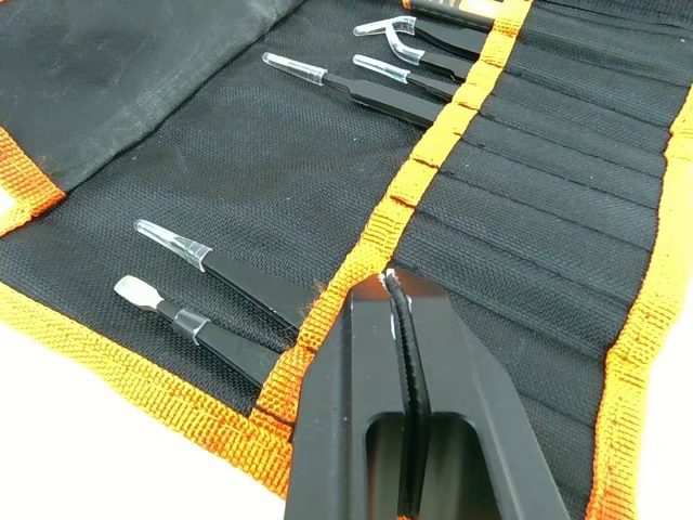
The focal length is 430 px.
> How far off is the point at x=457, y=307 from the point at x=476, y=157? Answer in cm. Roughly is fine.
5
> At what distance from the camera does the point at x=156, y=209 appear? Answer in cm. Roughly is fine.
12
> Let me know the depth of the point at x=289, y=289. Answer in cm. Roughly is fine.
11
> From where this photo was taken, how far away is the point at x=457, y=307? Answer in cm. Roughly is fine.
11
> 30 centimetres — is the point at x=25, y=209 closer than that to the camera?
Yes
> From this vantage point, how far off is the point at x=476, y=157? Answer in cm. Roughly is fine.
13
